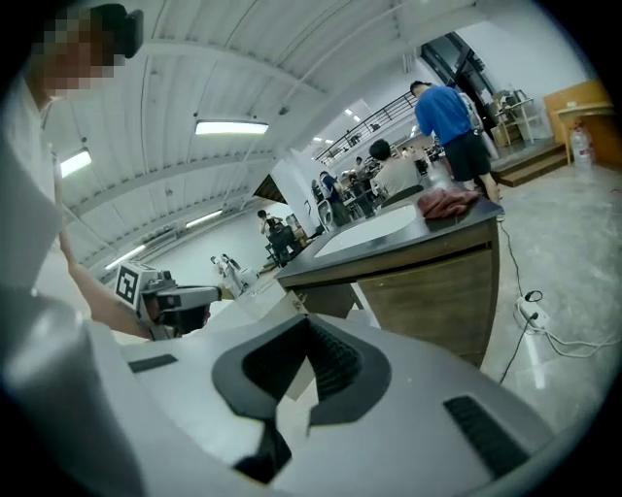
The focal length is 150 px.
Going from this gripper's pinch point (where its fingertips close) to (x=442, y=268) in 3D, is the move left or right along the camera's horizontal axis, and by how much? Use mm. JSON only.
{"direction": "right", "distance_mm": 323}

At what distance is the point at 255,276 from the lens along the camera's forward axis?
4929 millimetres

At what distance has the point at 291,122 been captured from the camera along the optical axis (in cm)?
264.5

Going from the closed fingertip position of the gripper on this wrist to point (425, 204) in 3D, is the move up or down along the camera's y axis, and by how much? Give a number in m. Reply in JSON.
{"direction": "up", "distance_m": 0.146}

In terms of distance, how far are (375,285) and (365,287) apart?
3.3 centimetres

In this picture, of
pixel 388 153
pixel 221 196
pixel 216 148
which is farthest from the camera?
pixel 221 196

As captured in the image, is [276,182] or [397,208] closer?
[397,208]

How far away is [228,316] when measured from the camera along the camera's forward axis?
4.831 ft

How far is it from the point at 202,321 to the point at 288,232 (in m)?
2.859

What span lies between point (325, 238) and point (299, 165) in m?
3.103

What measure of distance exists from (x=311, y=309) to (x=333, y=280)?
0.373m

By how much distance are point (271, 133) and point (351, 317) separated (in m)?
3.558

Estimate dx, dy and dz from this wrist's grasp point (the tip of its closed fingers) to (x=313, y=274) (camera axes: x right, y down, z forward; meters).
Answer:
(0.023, 0.063, 0.415)

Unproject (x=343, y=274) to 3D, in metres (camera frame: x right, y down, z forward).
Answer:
(0.108, 0.101, 0.447)

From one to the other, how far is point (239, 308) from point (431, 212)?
76.62 inches

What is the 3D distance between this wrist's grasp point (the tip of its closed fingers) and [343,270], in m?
0.352

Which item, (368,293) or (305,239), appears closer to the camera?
(368,293)

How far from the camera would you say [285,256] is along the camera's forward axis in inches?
119.46

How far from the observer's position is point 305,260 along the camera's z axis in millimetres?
669

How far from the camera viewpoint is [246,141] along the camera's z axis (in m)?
2.517

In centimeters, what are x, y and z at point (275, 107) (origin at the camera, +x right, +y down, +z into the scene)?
(-58.8, -237.7, 200.1)

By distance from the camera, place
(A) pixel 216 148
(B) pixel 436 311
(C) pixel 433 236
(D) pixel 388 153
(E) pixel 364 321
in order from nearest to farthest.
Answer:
(C) pixel 433 236
(B) pixel 436 311
(E) pixel 364 321
(D) pixel 388 153
(A) pixel 216 148

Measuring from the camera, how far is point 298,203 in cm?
419.6

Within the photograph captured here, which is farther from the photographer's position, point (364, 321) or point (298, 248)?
point (298, 248)

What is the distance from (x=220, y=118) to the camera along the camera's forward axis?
1617 millimetres

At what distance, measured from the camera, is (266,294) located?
3.074 m

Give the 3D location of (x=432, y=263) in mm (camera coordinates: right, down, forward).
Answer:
(297, 51, 288)
